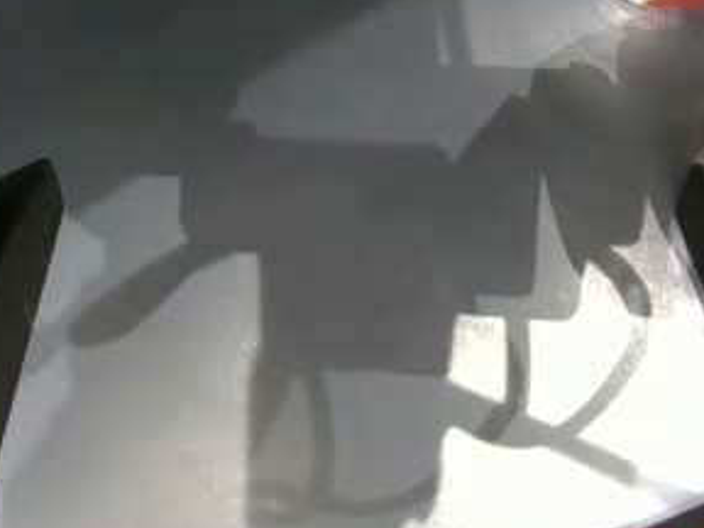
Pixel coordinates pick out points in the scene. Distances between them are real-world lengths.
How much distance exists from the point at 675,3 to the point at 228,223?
0.105 metres

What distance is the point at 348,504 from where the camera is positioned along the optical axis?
0.630ft

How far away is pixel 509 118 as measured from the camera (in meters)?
0.174

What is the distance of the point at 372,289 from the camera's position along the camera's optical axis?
18.3cm

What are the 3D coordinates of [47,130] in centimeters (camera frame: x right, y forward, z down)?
(-7.2, 18.3, -3.1)

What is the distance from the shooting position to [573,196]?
176mm

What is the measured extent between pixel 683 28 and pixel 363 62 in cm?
6.7

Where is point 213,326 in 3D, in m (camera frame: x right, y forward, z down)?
(-0.033, 0.187, 0.015)

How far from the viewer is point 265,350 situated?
18.7 cm

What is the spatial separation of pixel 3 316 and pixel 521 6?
12.1cm

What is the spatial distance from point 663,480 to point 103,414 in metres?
0.131

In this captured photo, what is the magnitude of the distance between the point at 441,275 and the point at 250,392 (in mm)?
53

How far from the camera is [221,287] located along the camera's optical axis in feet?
0.609

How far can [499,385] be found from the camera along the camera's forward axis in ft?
0.605

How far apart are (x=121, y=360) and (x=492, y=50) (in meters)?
0.112

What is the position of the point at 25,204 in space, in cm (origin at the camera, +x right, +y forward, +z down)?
(-4.8, 11.5, -0.9)

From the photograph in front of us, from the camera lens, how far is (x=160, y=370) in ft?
0.625

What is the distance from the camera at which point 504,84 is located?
0.172 metres
